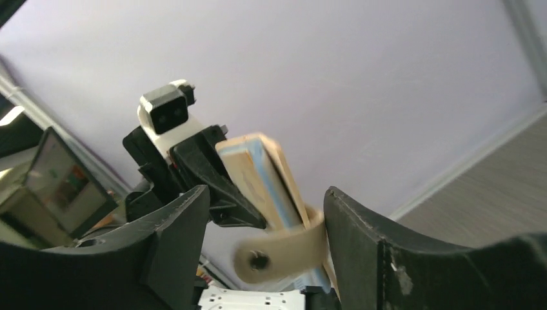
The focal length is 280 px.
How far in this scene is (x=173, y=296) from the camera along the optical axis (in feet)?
0.315

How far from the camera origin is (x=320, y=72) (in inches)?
26.48

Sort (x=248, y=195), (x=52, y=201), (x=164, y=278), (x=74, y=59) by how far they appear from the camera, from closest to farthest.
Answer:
1. (x=164, y=278)
2. (x=248, y=195)
3. (x=74, y=59)
4. (x=52, y=201)

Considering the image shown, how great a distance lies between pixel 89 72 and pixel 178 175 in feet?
1.644

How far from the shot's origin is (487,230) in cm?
53.3

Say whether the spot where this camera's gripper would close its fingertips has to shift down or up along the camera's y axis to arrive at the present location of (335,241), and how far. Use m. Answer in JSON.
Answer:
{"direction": "down", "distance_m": 0.019}

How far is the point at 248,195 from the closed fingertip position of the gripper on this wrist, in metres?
0.108

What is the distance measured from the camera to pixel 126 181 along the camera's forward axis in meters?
0.720

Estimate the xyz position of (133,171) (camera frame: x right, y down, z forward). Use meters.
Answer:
(-0.350, 0.033, 0.714)

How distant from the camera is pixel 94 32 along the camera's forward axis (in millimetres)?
606

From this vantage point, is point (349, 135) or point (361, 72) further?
point (349, 135)

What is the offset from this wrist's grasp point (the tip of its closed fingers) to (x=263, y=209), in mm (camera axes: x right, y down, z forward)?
(-3, 25, 89)

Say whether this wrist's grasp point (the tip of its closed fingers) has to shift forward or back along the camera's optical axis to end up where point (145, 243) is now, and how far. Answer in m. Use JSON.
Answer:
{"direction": "back", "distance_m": 0.074}

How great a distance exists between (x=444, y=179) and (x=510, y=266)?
801 mm

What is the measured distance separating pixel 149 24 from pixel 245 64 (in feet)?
0.737

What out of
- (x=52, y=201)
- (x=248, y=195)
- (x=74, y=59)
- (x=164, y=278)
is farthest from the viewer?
(x=52, y=201)

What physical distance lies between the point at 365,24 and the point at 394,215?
0.484 meters

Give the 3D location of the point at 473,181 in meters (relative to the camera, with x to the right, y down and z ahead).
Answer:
(0.473, 0.053, 0.643)

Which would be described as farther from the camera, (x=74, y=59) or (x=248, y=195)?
(x=74, y=59)

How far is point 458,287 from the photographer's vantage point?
0.049m

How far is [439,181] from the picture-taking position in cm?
72.6

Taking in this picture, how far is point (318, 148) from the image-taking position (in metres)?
0.735

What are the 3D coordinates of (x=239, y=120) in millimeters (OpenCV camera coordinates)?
(-76, -94, 694)

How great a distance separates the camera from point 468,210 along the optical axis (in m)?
0.592

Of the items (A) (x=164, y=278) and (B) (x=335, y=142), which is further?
(B) (x=335, y=142)

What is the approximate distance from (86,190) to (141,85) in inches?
10.37

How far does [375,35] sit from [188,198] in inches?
26.72
